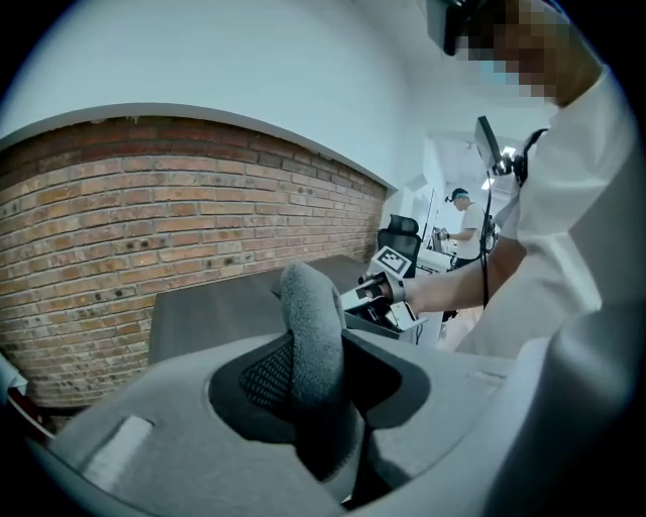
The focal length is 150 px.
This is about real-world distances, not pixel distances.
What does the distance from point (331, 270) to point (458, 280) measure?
0.729 m

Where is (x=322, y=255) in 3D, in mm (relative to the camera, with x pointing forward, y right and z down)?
(1123, 7, -2)

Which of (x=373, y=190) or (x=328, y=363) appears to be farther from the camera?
(x=373, y=190)

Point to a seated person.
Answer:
(466,220)

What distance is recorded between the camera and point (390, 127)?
1.039 m

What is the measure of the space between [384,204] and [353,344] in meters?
1.795

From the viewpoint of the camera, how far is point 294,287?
0.350ft

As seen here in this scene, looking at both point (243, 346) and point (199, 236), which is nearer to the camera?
point (243, 346)

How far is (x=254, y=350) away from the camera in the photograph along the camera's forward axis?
74mm

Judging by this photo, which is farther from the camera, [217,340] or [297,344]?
[217,340]

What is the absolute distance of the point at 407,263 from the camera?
0.924 ft

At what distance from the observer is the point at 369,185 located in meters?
1.295

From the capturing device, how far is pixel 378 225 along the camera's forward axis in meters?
1.652

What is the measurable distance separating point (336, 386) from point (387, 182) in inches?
59.19

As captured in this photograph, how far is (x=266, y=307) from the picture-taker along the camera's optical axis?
0.532 metres

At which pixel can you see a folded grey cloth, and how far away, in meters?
[312,349], 0.087 meters

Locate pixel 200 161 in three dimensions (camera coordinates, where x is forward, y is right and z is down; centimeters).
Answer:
(44.3, -47.2, -37.2)

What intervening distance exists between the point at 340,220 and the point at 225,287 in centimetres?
89.4

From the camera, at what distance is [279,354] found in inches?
3.15
